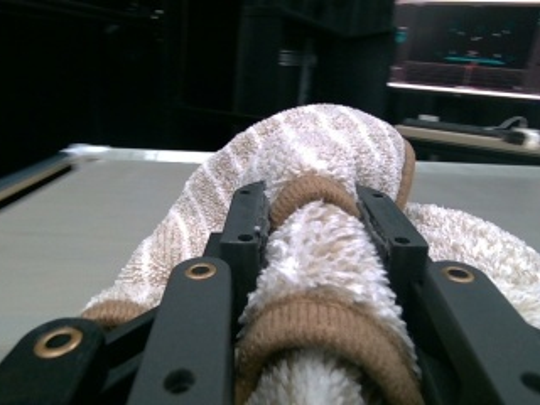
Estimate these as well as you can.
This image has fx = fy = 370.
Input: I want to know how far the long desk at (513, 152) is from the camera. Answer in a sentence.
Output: Measured from the camera, the long desk at (513, 152) is 1.08 m away.
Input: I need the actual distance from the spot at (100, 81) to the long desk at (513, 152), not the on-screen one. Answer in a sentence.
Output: The spot at (100, 81) and the long desk at (513, 152) sit about 1.39 m from each other.
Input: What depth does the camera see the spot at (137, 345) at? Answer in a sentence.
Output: From the viewpoint of this photo, the spot at (137, 345) is 0.07 m away.
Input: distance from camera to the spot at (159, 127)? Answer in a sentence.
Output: From the viewpoint of this photo, the spot at (159, 127) is 1.54 m away.
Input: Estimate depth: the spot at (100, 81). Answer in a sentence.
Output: In camera coordinates, the spot at (100, 81) has a depth of 1.32 m.
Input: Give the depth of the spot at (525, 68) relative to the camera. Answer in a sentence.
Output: Measured from the camera, the spot at (525, 68) is 1.32 m away.
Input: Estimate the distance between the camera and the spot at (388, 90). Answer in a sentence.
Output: The scene depth at the spot at (388, 90) is 1.51 m.
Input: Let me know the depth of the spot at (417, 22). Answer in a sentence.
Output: The spot at (417, 22) lies at roughly 1.40 m from the camera.
